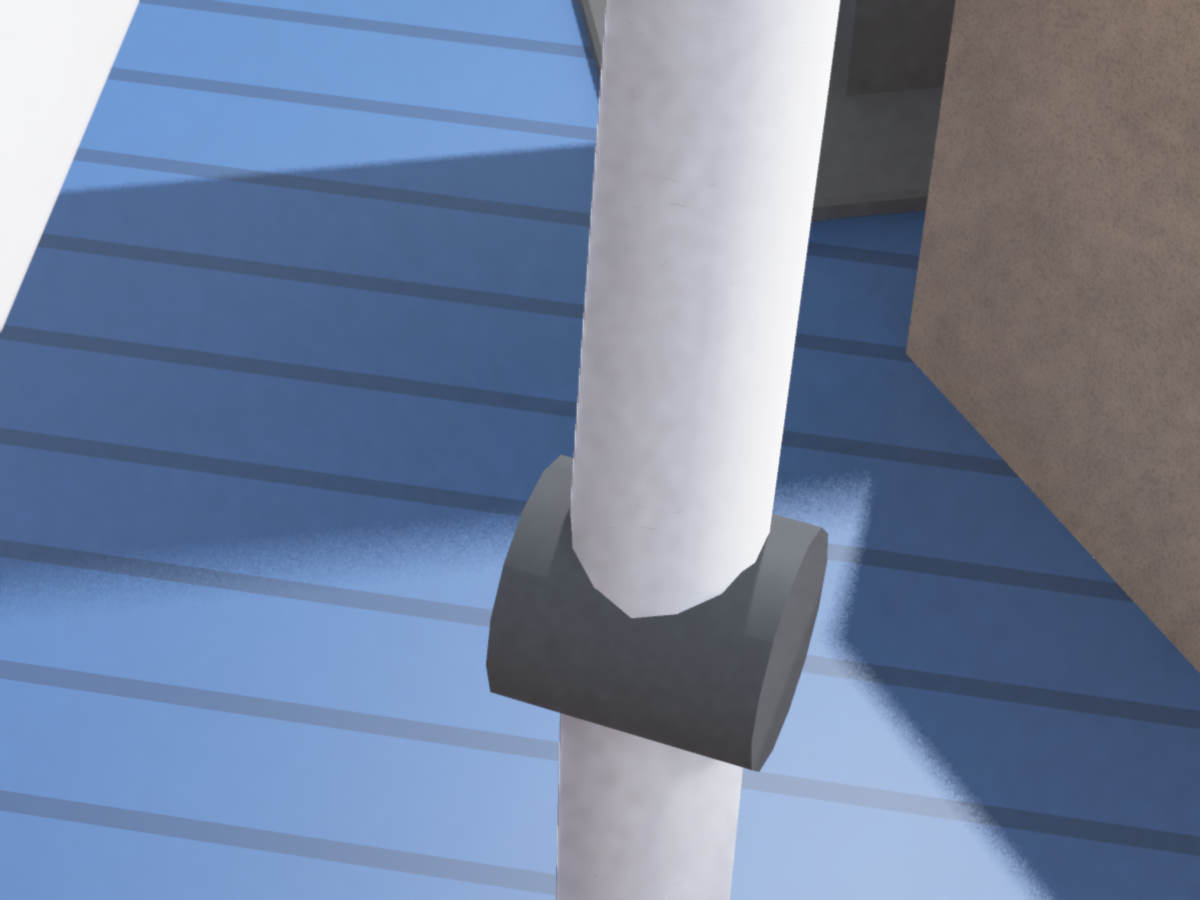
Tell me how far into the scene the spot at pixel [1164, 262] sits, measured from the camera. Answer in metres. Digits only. 0.776
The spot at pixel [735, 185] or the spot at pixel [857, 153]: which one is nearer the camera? spot at pixel [735, 185]
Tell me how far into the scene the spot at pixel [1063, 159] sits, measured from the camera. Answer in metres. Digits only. 0.802
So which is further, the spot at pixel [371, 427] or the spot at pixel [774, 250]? spot at pixel [371, 427]
